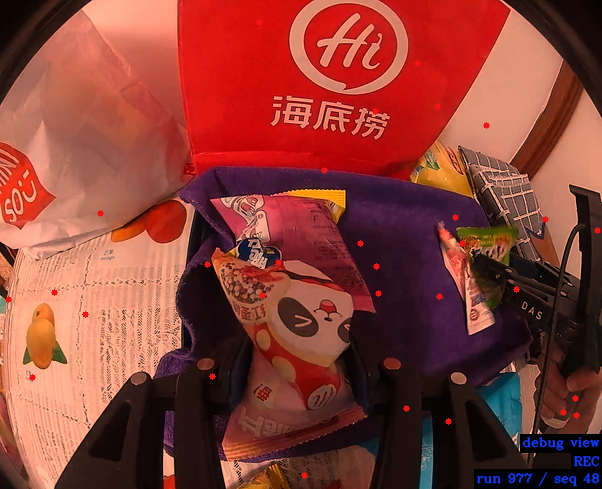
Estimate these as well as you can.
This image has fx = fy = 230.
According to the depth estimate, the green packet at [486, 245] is 7 inches from the camera.
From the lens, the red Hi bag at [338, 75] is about 5 inches away.
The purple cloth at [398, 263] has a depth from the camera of 8 inches.
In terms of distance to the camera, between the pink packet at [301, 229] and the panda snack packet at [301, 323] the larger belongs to the pink packet.
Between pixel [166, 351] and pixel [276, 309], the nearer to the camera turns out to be pixel [276, 309].
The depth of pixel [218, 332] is 5 inches.
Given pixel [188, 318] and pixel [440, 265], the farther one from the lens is pixel [440, 265].
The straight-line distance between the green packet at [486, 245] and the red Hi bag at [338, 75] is 8 inches.
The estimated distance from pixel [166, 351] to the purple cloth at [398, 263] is 8 inches.
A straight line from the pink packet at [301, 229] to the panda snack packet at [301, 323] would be 2 inches long.
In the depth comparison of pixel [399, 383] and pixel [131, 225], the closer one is pixel [399, 383].
